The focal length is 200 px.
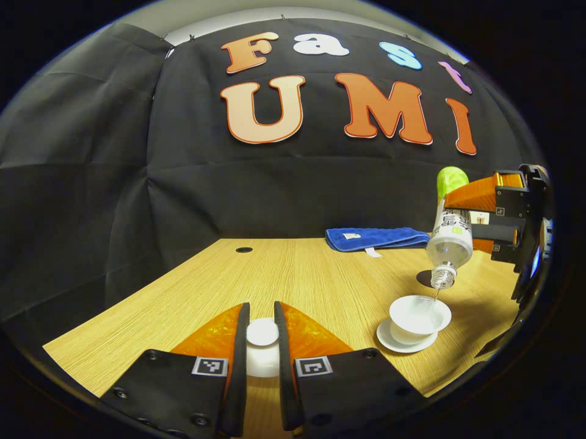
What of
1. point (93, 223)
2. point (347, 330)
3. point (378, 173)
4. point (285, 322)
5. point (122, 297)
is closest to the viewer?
point (285, 322)

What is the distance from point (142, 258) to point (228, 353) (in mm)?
706

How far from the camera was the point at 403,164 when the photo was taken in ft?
2.067

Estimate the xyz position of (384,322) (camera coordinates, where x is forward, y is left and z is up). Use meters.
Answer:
(0.223, -0.141, -0.165)

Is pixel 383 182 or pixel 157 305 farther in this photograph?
pixel 383 182

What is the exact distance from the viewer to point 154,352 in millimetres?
53

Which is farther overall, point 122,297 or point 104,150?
point 122,297

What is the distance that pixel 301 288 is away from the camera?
1.264 feet

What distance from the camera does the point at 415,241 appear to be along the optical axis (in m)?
0.567

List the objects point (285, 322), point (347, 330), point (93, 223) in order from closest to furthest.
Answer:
1. point (285, 322)
2. point (347, 330)
3. point (93, 223)

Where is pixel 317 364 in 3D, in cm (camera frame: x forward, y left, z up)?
(6.4, -1.5, -7.3)

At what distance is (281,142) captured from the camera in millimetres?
650

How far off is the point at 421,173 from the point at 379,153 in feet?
0.648

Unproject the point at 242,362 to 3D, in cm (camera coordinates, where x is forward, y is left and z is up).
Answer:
(6.7, 2.0, -7.8)

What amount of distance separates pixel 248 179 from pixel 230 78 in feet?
1.670

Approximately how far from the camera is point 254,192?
70.7cm

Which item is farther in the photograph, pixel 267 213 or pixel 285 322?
pixel 267 213

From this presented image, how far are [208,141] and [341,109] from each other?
1.715 ft

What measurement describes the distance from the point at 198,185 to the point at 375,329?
73.5 cm

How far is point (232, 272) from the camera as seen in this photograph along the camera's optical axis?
45.9 cm

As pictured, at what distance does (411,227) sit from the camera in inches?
28.16

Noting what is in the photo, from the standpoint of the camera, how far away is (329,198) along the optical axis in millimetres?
713

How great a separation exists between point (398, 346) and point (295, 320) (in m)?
0.169
